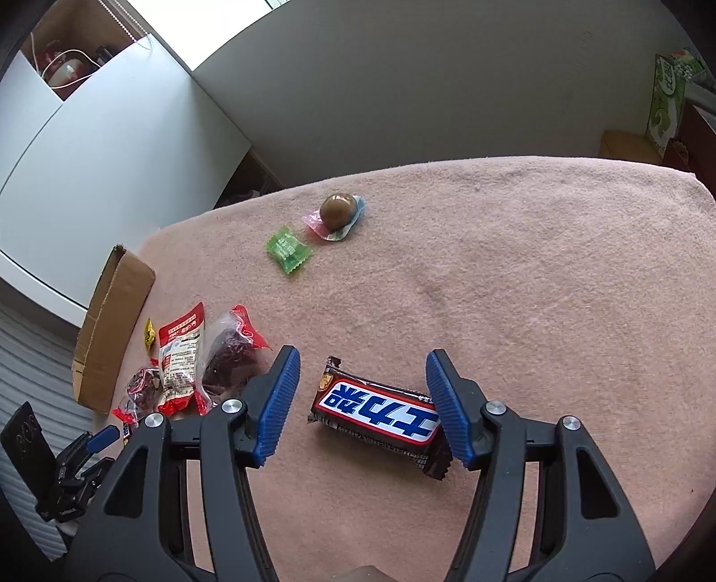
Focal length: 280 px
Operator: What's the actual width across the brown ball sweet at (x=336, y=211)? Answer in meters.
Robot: 0.028 m.
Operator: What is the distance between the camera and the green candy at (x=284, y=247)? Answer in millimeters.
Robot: 202 mm.
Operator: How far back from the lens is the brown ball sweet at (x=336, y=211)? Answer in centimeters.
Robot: 18.2 cm.
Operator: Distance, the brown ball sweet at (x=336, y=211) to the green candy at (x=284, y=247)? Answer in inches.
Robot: 2.0 in.
